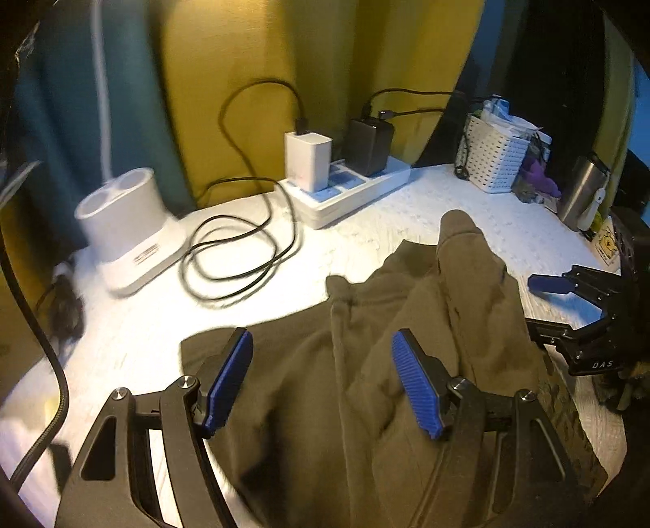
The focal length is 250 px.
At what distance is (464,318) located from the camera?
13.9 centimetres

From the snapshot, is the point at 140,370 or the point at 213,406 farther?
the point at 140,370

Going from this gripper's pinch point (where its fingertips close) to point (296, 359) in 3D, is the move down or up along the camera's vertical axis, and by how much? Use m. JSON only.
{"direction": "down", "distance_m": 0.021}

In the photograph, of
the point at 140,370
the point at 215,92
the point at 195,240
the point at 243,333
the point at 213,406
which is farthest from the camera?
the point at 195,240

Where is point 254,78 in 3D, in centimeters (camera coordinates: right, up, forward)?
(-6.1, 16.9, 16.8)

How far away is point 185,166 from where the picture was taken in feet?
0.738

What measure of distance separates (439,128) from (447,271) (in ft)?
0.947

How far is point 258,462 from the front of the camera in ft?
0.330

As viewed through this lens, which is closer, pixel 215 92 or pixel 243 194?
pixel 215 92

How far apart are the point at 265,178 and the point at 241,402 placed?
226mm

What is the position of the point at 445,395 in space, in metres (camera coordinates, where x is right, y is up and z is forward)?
(0.041, -0.042, 0.067)

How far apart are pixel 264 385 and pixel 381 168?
0.266 meters

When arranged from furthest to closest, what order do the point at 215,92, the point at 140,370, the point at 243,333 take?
1. the point at 215,92
2. the point at 140,370
3. the point at 243,333

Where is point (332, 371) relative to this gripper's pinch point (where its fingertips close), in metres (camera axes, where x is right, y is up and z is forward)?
(0.006, -0.026, 0.009)

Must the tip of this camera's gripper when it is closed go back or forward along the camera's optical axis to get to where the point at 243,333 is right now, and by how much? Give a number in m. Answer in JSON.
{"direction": "back", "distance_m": 0.026}

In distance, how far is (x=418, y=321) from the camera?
0.484 ft

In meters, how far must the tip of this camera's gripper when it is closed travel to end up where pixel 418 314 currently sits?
0.065

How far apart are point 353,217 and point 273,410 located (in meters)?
0.207

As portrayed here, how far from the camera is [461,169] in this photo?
36.0cm

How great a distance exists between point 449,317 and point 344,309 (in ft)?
0.233

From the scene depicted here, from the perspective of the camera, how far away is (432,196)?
314 mm

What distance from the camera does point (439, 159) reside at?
14.85 inches

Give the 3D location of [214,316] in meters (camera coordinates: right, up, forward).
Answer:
(-0.082, -0.036, 0.175)

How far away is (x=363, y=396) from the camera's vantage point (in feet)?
0.379

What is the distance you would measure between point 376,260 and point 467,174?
28.8 centimetres

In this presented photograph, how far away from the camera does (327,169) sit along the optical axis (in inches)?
9.52
